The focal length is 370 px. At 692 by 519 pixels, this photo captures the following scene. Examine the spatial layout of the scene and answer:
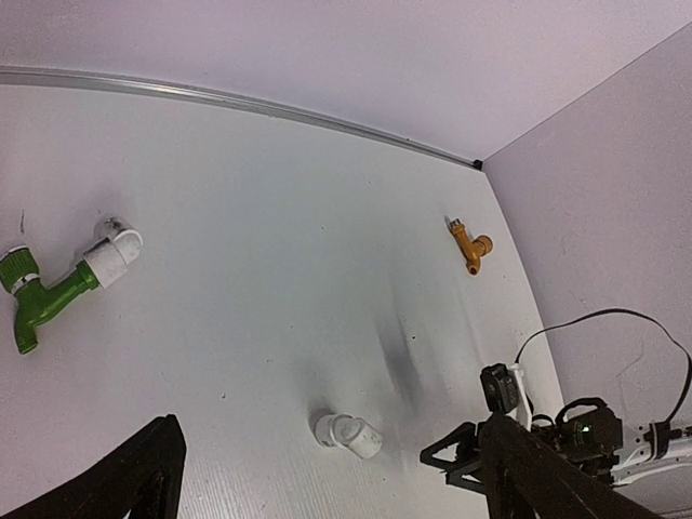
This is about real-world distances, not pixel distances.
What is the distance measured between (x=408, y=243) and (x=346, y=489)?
0.373 metres

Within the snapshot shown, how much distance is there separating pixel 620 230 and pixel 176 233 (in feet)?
2.830

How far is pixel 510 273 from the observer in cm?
76.9

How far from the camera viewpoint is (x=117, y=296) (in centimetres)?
30.1

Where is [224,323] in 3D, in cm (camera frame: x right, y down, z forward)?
(-11.4, 7.1, 35.5)

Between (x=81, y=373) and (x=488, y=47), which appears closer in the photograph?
(x=81, y=373)

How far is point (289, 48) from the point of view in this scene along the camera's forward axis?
45.8cm

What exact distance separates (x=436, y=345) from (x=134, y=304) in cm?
41.3

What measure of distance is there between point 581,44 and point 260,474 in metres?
0.866

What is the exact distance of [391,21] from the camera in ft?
1.471

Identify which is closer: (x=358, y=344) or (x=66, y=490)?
(x=66, y=490)

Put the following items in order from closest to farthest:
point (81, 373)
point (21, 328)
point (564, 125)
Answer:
point (21, 328)
point (81, 373)
point (564, 125)

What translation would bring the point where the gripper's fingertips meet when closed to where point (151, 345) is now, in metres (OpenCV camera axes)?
(-0.171, 0.033, 0.210)

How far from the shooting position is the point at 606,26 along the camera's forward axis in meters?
0.484

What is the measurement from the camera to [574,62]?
0.586m

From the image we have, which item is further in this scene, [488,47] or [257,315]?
[488,47]

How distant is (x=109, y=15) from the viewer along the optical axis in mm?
314

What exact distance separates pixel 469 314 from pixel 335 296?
0.936 feet

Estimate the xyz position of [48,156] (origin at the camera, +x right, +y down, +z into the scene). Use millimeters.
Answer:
(-307, -103, 298)

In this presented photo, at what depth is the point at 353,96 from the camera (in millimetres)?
590

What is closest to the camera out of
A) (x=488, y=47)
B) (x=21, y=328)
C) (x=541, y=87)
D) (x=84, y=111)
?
(x=21, y=328)

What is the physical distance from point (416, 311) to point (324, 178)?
0.237 meters

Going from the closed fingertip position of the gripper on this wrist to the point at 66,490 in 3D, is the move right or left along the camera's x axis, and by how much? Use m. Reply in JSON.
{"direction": "left", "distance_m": 0.056}

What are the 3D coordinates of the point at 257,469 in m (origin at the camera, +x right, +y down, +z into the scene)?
(-0.077, 0.210, 0.309)

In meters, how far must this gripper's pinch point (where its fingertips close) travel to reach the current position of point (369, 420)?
0.348

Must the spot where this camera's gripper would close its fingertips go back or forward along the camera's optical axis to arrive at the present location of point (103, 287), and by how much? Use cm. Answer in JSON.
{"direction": "forward", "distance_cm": 18.1}

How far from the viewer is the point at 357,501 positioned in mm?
350
